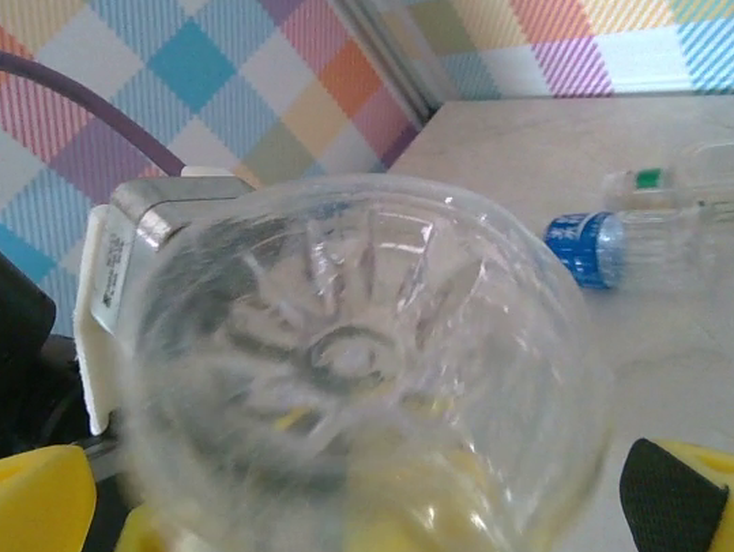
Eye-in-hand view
Prompt: From this vantage point, how far off is point (632, 464) in centimeters? Roughly is fine.
Response: Around 9 centimeters.

Prompt: Determine whether point (49, 380) or point (636, 56) is closer to the camera.
Response: Point (49, 380).

Prompt: Tell me if point (706, 251) is beyond 100 centimeters from the camera.
Response: No.

Prompt: What depth would a depth sensor at the camera report for point (499, 131) in centimeters? Roughly is fine.
Response: Around 72 centimeters.

Prompt: How far does point (706, 251) sit from point (91, 161) in centimeters? Roughly is fine.
Response: Around 66 centimeters.

